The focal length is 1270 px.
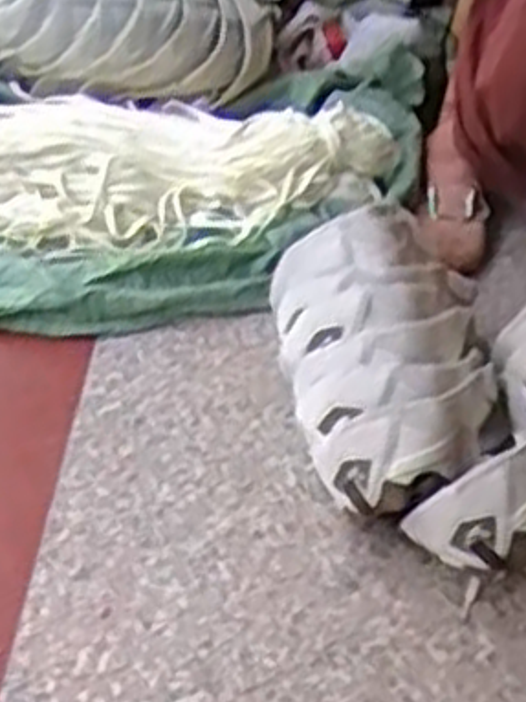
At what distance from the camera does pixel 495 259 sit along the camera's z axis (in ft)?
4.76

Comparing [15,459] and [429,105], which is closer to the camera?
[15,459]

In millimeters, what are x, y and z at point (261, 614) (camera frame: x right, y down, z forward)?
(-2, 219, 1046)

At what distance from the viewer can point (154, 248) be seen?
1.37 m

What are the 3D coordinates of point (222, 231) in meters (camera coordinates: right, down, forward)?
(-0.044, -0.127, 1.377)

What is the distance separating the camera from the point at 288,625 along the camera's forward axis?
41.13 inches

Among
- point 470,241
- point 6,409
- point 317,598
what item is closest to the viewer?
point 317,598

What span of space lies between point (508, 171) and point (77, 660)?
2.526 ft

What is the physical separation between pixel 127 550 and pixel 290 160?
0.50 metres

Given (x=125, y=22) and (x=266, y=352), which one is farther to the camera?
(x=125, y=22)

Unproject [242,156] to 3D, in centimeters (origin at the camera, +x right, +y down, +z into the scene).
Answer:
(-2.3, -20.8, 138.9)

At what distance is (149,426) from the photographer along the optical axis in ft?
3.92

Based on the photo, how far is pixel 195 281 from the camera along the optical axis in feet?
4.30

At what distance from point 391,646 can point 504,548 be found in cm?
12.2

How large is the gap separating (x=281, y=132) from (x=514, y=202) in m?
0.29

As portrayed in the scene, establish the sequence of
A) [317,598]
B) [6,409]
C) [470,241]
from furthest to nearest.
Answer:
1. [470,241]
2. [6,409]
3. [317,598]

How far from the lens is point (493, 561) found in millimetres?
1060

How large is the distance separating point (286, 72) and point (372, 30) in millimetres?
150

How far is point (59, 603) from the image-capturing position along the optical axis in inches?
40.54

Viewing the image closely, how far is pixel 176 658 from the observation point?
1008 mm

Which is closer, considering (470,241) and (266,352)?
(266,352)

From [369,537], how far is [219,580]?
5.64 inches

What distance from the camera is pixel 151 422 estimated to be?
47.24 inches
